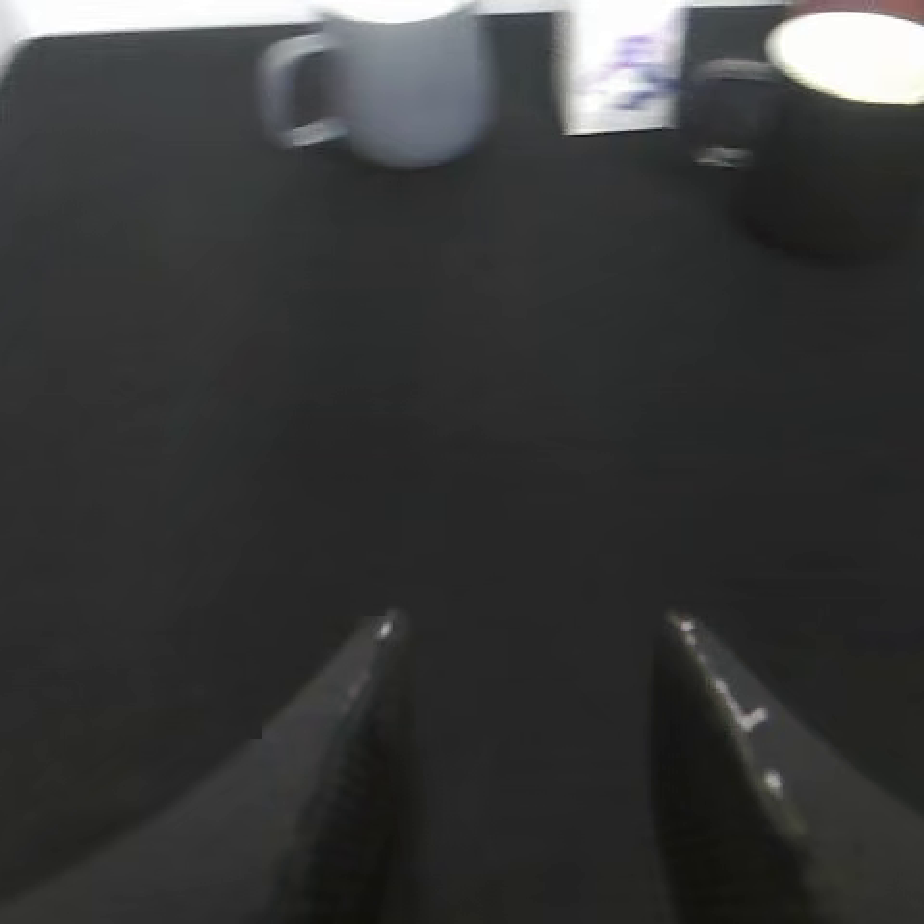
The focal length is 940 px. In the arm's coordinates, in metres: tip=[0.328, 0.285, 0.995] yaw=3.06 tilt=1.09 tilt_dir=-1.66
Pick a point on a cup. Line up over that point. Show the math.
Cup: at (407, 77)
Spot straight below the gripper: below the picture
Offset right in the picture ≈ -0.052 m
Offset up in the picture ≈ 0.384 m
Picture right, in the arm's axes = (cos(yaw), sin(yaw)) = (cos(3.06), sin(3.06)) = (-0.997, 0.082)
Picture up, in the arm's axes = (-sin(yaw), cos(yaw)) = (-0.082, -0.997)
Move = offset right × picture right + offset up × picture up = -0.052 × (-0.997, 0.082) + 0.384 × (-0.082, -0.997) = (0.020, -0.387) m
Goal = tip + move = (0.328, 0.285) + (0.020, -0.387) = (0.348, -0.102) m
Distance to move = √(0.020² + (-0.387)²) = 0.388 m
Lined up already (within 0.02 m)? 0.388 ≥ 0.02, so no
